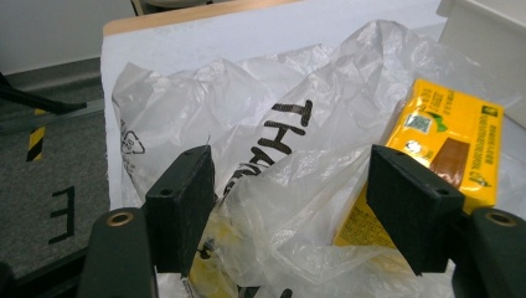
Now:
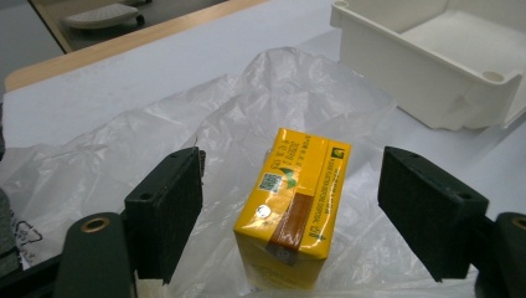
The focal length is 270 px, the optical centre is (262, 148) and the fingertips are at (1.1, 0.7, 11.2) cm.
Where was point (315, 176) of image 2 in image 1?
[468, 127]
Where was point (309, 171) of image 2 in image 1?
[460, 121]
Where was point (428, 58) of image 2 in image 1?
out of view
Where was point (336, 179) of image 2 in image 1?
[493, 133]
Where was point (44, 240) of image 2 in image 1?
[145, 154]
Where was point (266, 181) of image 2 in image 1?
[412, 121]
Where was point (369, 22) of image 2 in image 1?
[491, 11]
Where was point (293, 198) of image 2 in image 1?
[445, 141]
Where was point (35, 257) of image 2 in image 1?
[135, 169]
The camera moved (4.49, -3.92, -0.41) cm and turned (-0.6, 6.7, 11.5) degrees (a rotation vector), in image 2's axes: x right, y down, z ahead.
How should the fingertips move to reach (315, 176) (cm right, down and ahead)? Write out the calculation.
Match in image 1: (468, 127)
Lens distortion: small
With the camera's turn undone = (468, 127) rotated by (0.6, -6.7, -11.5) degrees = (415, 91)
Parallax in x = 415 - 315 = 100 px
Pixels from centre = 415 - 262 = 153 px
Depth = (focal length · move right - pixels from centre · move ahead) / parallax = (270 · 4.49 - 153 · (-0.41)) / 100 = (1212.3 - (-62.73)) / 100 = 1275.03 / 100 = 12.8 cm
Right of the camera = (x - centre x) · depth / focal length = (315 - 262) · 12.8 / 270 = 2.5 cm
Down from the camera = (y - centre y) · depth / focal length = (176 - 148) · 12.8 / 270 = 1.3 cm
Offset = (right, down, depth) - fingertips = (2.5, 1.3, 12.8) - (1.1, 0.7, 11.2) = (1.4, 0.6, 1.6) cm
Between the fingers? maybe
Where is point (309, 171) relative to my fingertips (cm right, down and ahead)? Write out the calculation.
Match in image 1: (460, 121)
Lens distortion: small
With the camera's turn undone = (460, 121) rotated by (0.6, -6.7, -11.5) degrees = (407, 87)
Parallax in x = 407 - 309 = 98 px
Pixels from centre = 407 - 262 = 145 px
Depth = (focal length · move right - pixels from centre · move ahead) / parallax = (270 · 4.49 - 145 · (-0.41)) / 98 = (1212.3 - (-59.45)) / 98 = 1271.75 / 98 = 13.0 cm
Right of the camera = (x - centre x) · depth / focal length = (309 - 262) · 13.0 / 270 = 2.3 cm
Down from the camera = (y - centre y) · depth / focal length = (171 - 148) · 13.0 / 270 = 1.1 cm
Offset = (right, down, depth) - fingertips = (2.3, 1.1, 13.0) - (1.1, 0.7, 11.2) = (1.2, 0.4, 1.8) cm
Between the fingers? no
